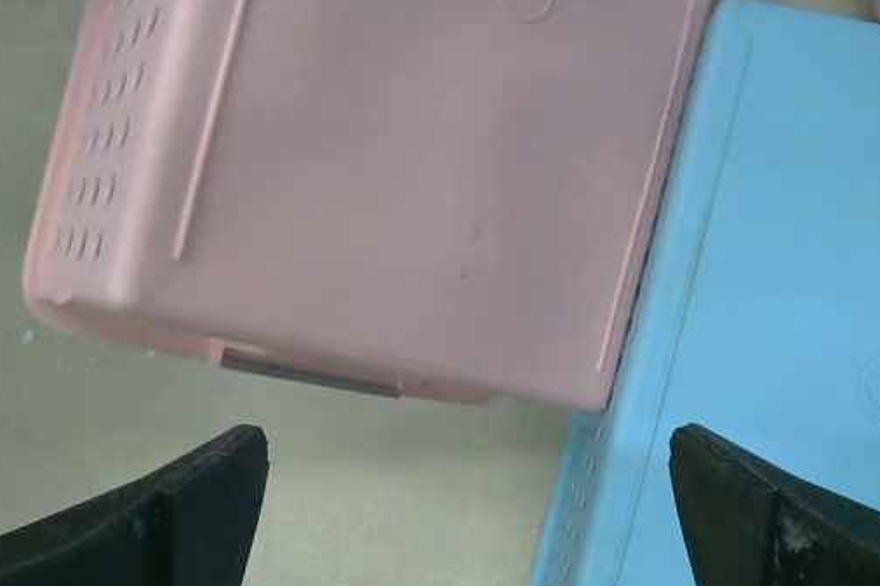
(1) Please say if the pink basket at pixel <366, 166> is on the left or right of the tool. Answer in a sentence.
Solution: Compared with the jaws, the pink basket at pixel <366, 166> is off to the left.
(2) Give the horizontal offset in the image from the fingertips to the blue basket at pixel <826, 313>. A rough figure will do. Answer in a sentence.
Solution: The off-center distance of the blue basket at pixel <826, 313> from the gripper centerline is 0.13 m right.
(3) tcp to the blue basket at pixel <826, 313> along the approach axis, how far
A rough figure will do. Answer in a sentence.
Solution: The along-axis distance from the fingertips to the blue basket at pixel <826, 313> works out to 0.09 m.
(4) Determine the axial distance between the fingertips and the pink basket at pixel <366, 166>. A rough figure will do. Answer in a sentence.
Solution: The fingertips would draw level with the pink basket at pixel <366, 166> after a forward move of 0.08 m.
